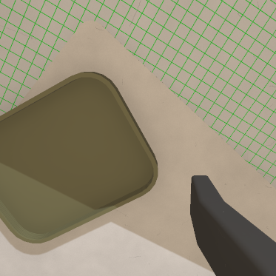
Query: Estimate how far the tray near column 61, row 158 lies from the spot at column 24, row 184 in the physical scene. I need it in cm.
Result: Approx. 4.5cm.
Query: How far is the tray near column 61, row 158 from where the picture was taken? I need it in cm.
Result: Approx. 24.4cm.
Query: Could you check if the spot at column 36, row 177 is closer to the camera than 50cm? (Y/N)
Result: Y.
